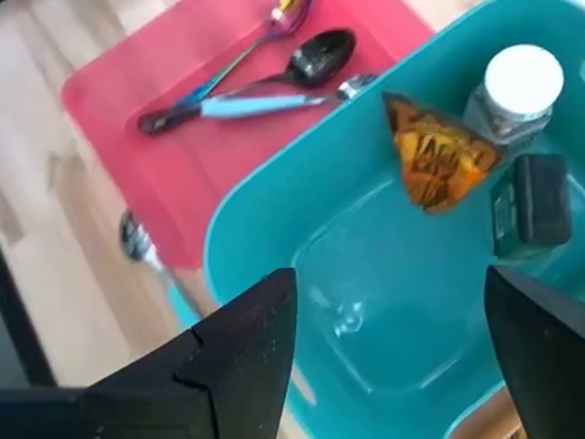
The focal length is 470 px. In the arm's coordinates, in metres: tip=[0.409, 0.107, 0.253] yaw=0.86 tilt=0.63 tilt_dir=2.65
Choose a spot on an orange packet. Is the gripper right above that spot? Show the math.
Orange packet: at (434, 156)
Going straight down, the gripper lands at: (423, 320)
Error right in the picture: about 0.012 m
Error up in the picture: about 0.107 m
Picture right, in the arm's axes = (cos(yaw), sin(yaw)) = (cos(0.86), sin(0.86)) = (0.652, 0.758)
Picture up, in the arm's axes = (-sin(yaw), cos(yaw)) = (-0.758, 0.652)
Move = error right * picture right + error up * picture up = 0.012 * (0.652, 0.758) + 0.107 * (-0.758, 0.652) = (-0.073, 0.079) m
Target = tip + move = (0.409, 0.107) + (-0.073, 0.079) = (0.336, 0.186) m
Length of the move = sqrt((-0.073)^2 + 0.079^2) = 0.108 m
Lined up (within 0.02 m)? 0.108 >= 0.02, so no
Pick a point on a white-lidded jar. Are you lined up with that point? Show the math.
White-lidded jar: at (521, 88)
Going straight down, the gripper lands at: (423, 320)
Error right in the picture: about 0.065 m
Error up in the picture: about 0.133 m
Picture right, in the arm's axes = (cos(yaw), sin(yaw)) = (cos(0.86), sin(0.86)) = (0.652, 0.758)
Picture up, in the arm's axes = (-sin(yaw), cos(yaw)) = (-0.758, 0.652)
Move = error right * picture right + error up * picture up = 0.065 * (0.652, 0.758) + 0.133 * (-0.758, 0.652) = (-0.058, 0.136) m
Target = tip + move = (0.409, 0.107) + (-0.058, 0.136) = (0.351, 0.243) m
Length of the move = sqrt((-0.058)^2 + 0.136^2) = 0.148 m
Lined up (within 0.02 m)? 0.148 >= 0.02, so no
